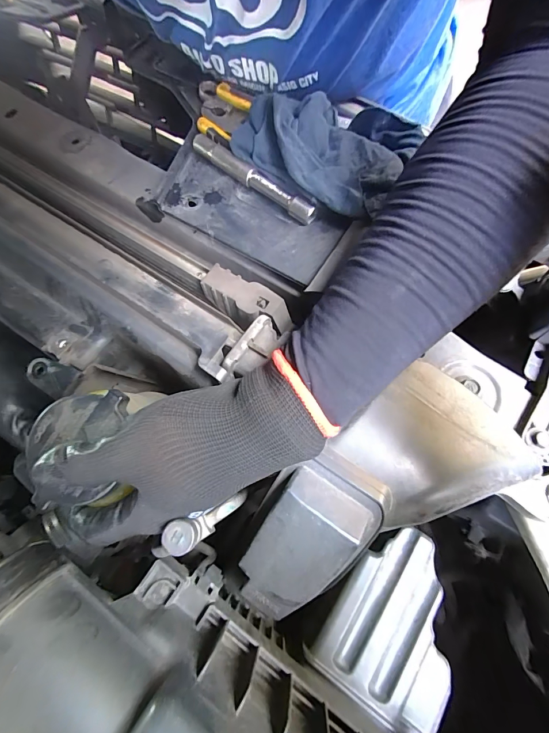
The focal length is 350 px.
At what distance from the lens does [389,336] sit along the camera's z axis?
16.4 centimetres

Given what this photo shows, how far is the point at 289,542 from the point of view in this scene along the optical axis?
0.641 feet

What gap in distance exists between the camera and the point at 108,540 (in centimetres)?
20.7

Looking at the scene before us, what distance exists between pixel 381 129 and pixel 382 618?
0.408 metres

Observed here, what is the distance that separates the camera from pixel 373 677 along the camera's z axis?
0.256 meters

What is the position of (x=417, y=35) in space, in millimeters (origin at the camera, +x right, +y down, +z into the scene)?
(126, -291, 309)

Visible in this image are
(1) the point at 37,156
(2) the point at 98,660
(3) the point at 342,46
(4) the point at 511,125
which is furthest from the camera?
(1) the point at 37,156

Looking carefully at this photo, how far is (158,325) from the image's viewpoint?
0.810 feet

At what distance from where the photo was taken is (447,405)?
219mm

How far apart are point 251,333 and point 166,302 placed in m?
0.062

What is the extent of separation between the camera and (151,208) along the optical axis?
31.0 cm

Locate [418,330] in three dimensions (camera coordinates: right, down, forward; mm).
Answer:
(70, -17, 169)

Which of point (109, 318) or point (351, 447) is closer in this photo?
point (351, 447)

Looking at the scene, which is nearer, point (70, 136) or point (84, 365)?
point (84, 365)

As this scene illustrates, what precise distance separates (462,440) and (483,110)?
170 mm

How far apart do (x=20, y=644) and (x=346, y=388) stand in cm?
20.6

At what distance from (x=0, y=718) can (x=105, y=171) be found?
14.89 inches

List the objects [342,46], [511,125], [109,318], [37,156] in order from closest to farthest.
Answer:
1. [511,125]
2. [109,318]
3. [342,46]
4. [37,156]

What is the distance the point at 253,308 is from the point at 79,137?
0.268 metres

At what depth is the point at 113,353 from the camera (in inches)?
10.99

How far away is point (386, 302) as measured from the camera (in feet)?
0.536

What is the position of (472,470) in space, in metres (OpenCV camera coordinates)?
(0.116, 0.061, 0.205)
